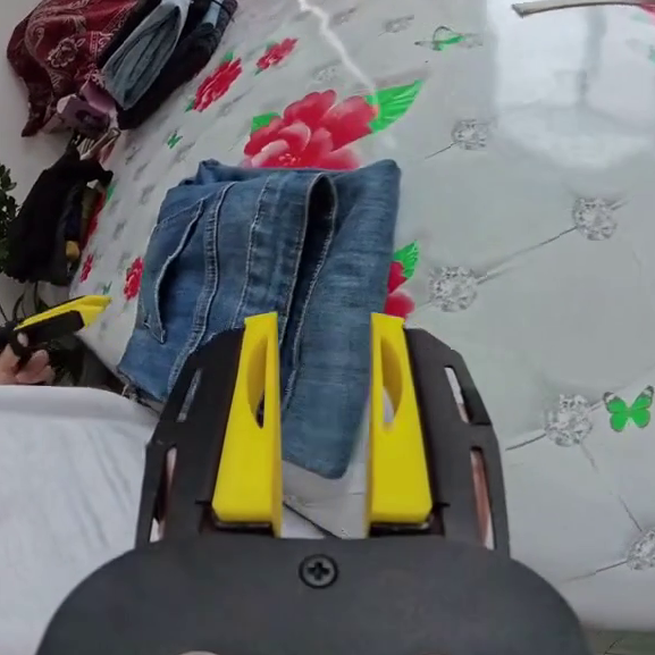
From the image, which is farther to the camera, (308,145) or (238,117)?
(238,117)

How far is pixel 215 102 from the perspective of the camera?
1.609 ft

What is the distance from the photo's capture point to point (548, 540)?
0.529 ft

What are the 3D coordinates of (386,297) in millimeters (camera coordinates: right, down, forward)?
(45, -22, 241)

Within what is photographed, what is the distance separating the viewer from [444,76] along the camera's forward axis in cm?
25.6

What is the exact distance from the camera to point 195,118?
51.7 centimetres

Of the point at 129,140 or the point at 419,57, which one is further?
the point at 129,140

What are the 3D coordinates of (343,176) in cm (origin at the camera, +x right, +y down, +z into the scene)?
(1.5, -13.0, 25.7)

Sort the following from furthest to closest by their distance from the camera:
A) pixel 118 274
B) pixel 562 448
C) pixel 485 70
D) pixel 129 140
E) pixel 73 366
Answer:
pixel 73 366 > pixel 129 140 > pixel 118 274 > pixel 485 70 > pixel 562 448

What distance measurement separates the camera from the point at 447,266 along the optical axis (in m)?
0.234

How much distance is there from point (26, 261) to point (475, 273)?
102.2 centimetres

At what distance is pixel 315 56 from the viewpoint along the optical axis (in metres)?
0.367

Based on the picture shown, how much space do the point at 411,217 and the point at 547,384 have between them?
0.167 m

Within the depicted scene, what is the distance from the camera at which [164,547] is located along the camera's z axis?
0.148 feet

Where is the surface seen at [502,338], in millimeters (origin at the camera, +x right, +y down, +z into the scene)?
(124, 8, 207)

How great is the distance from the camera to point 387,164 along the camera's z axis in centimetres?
24.3

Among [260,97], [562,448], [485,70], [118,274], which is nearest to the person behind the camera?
[562,448]

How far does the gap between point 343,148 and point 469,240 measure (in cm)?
17.0

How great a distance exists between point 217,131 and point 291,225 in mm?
348

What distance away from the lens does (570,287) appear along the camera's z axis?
0.607ft

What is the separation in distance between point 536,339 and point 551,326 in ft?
0.047

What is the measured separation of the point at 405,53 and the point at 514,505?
45.4 cm

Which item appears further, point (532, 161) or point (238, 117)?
point (238, 117)
